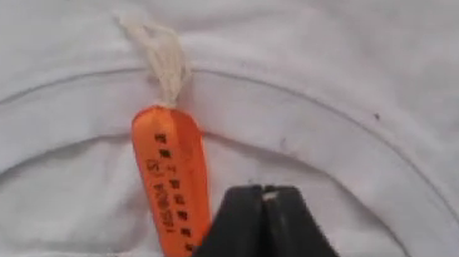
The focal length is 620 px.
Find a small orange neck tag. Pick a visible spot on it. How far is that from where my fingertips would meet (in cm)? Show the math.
Where the fingertips would meet: pixel (268, 232), depth ≈ 12.0 cm
Small orange neck tag: pixel (166, 136), depth ≈ 15.9 cm
Forward = object depth − fingertip depth = 15.9 − 12.0 = 3.9 cm
Right of the fingertips ≈ -2.6 cm
Down from the fingertips ≈ -1.4 cm
Total distance = √(forward² + right² + down²) = √(3.9² + (-2.6)² + (-1.4)²) = 4.9 cm
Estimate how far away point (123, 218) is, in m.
0.179
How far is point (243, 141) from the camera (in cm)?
17.4
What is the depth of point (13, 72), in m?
0.175
